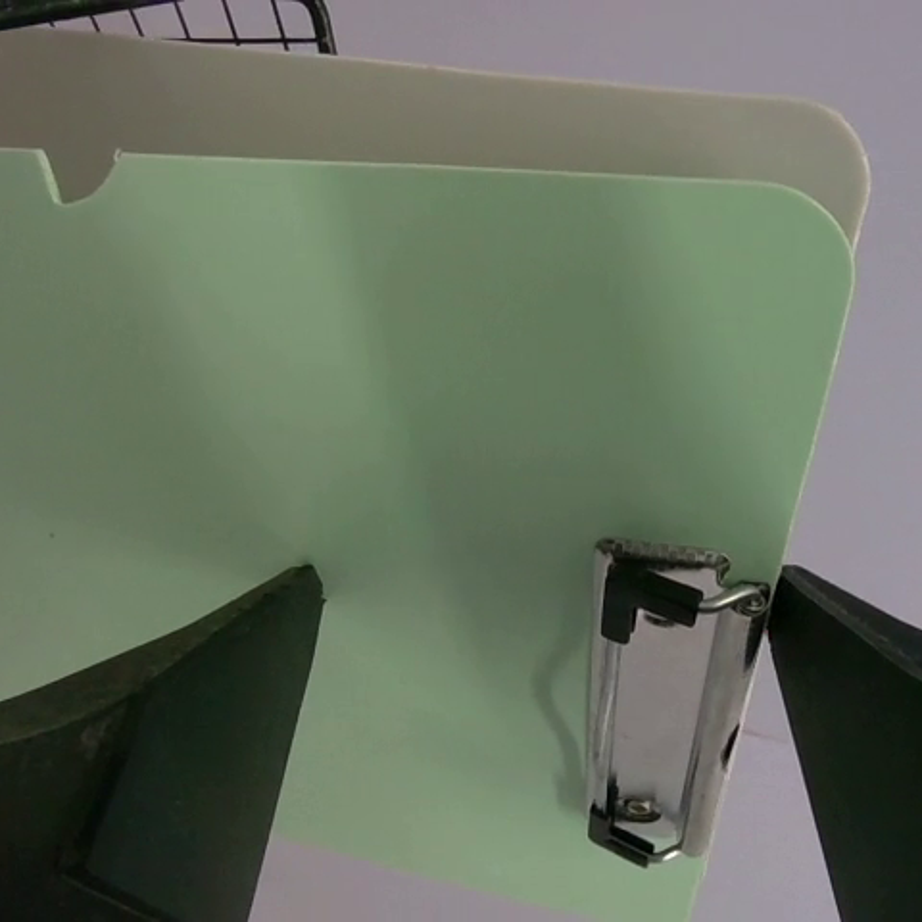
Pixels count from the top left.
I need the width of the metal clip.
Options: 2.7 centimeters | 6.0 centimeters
2.7 centimeters
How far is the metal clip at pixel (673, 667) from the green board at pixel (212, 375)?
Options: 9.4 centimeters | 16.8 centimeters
9.4 centimeters
